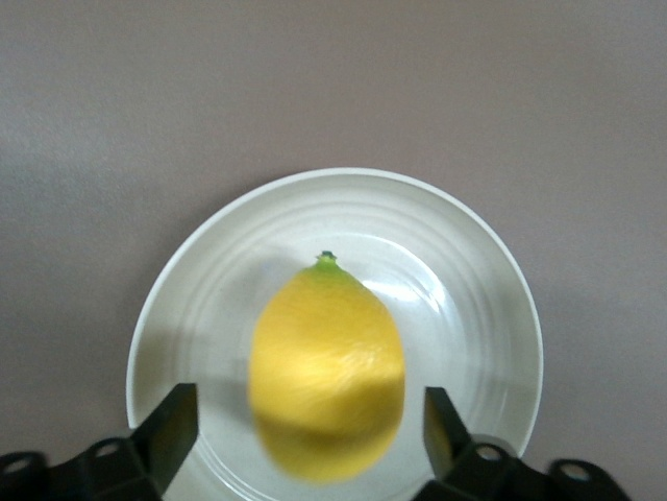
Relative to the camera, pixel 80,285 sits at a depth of seven inches.
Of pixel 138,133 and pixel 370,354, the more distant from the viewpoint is pixel 138,133.
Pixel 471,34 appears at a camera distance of nine inches.
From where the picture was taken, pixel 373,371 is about six inches away.
